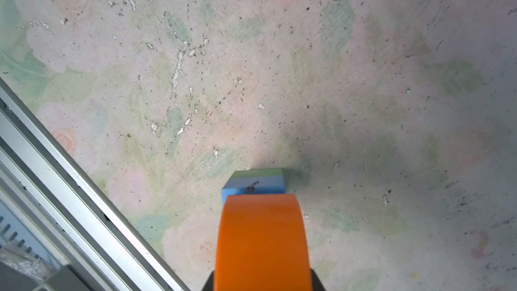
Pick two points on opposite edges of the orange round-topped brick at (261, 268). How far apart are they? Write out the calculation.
Real size ≈ 3.2 cm
Edge pixels: (215, 268), (309, 268)
Apparent size = 309 - 215 = 94 px
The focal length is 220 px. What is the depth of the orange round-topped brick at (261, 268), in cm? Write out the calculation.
Distance from the camera = focal length × real size / apparent size = 220 × 3.2 / 94 = 7.5 cm
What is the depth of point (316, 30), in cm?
20.8
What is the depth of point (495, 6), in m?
0.199
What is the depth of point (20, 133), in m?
0.237
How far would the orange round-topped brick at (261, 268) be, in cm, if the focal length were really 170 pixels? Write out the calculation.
Distance from the camera = focal length × real size / apparent size = 170 × 3.2 / 94 = 5.8 cm
